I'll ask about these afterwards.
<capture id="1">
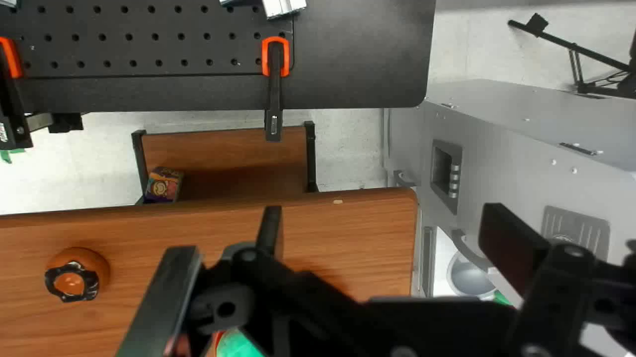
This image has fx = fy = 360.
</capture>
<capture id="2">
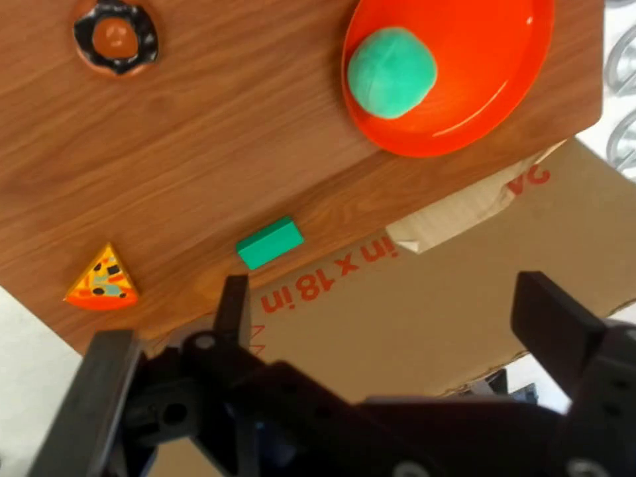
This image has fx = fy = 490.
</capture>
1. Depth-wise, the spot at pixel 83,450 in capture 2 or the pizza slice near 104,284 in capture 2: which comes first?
The spot at pixel 83,450 in capture 2.
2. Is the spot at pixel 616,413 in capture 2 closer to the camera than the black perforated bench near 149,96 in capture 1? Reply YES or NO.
YES.
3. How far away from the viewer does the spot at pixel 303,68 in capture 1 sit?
40.1 centimeters.
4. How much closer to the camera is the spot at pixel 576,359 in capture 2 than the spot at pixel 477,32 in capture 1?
97.2 centimeters.
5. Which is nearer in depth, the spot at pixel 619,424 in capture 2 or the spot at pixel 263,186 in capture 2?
The spot at pixel 619,424 in capture 2.
